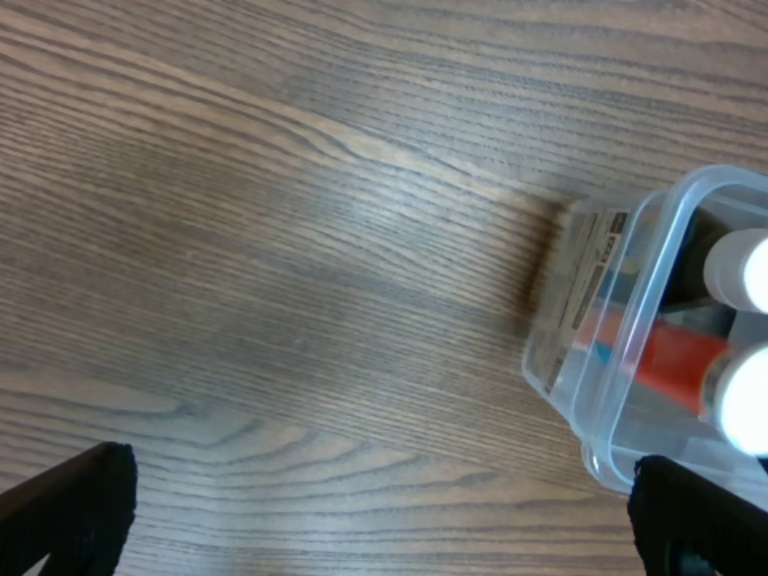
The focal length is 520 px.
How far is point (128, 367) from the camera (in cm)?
26.4
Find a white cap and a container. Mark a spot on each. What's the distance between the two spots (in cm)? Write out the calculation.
White cap: pixel (760, 271), depth ≈ 17.7 cm
Container: pixel (612, 263), depth ≈ 21.7 cm
Gap in the image plane ≈ 3.4 cm
Depth gap = 21.7 − 17.7 = 4.0 cm
Total distance = √(gap in the image plane² + depth gap²) = √(3.4² + 4.0²) = 5.2 cm
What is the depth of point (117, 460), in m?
0.089
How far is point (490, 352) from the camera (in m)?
0.292
